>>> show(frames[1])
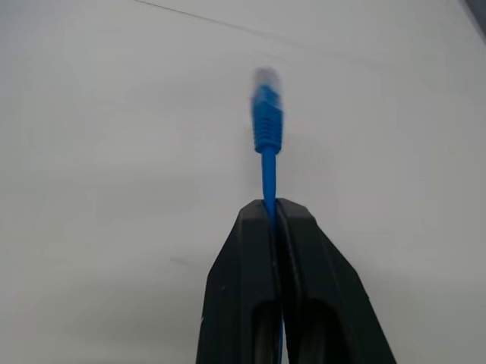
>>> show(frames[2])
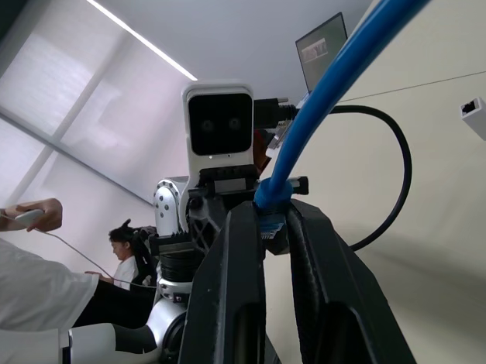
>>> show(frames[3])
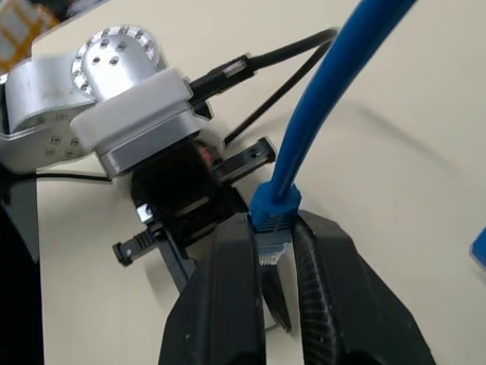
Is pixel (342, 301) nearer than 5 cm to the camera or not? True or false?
False
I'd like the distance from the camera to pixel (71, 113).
Its depth is about 23.4 cm.
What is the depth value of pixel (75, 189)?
Depth: 32.7 cm.
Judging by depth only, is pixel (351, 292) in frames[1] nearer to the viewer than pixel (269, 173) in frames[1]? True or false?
True
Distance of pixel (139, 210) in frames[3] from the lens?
Roughly 19.5 cm.
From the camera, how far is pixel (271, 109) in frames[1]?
It's about 11.1 cm away.
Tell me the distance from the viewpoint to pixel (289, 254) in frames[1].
6.8 cm.
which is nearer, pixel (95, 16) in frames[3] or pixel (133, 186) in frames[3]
Should be pixel (133, 186) in frames[3].
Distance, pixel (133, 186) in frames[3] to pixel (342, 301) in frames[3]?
Estimated: 15.2 cm.
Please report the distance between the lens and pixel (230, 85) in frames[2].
About 19.2 cm from the camera.
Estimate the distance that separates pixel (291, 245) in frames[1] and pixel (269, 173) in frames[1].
Somewhere around 3.2 cm.
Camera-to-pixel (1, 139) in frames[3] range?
Close to 23.8 cm.
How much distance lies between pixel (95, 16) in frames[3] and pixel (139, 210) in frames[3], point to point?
About 49.6 cm.
